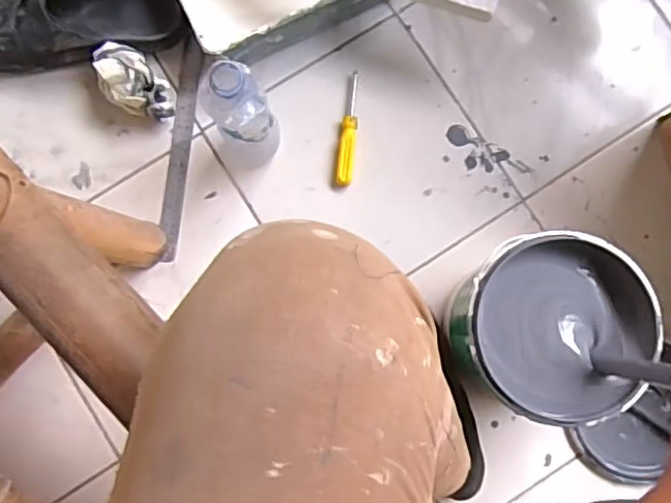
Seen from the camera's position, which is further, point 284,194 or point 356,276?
point 284,194

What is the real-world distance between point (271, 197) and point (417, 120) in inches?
8.56

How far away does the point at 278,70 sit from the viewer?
2.644 feet

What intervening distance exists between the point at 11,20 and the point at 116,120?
159mm

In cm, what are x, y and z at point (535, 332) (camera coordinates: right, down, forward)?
(20.1, 8.1, 60.9)

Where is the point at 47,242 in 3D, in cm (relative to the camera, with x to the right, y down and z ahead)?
(-21.1, -0.6, 45.7)

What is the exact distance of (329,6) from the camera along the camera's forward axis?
0.776m

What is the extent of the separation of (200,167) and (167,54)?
0.154 m

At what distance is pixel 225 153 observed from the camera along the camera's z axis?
2.628 feet

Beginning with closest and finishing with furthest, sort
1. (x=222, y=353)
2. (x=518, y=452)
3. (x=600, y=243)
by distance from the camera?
1. (x=222, y=353)
2. (x=600, y=243)
3. (x=518, y=452)

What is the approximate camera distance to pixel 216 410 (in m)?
0.265

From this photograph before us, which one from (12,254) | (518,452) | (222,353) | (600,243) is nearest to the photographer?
(222,353)

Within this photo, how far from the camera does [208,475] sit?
0.259m

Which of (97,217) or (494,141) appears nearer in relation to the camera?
(97,217)

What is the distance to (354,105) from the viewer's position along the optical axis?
2.649 ft

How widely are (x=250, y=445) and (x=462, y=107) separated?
0.650 meters

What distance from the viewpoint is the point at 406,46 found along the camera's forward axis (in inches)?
32.43

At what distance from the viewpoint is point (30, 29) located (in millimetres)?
760

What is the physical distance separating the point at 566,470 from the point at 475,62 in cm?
53.4

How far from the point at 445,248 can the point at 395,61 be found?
261mm

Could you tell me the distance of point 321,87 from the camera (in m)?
0.812

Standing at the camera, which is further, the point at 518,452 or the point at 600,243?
the point at 518,452

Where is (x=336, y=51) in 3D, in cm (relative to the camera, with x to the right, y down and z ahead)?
(0.2, -26.5, 82.3)
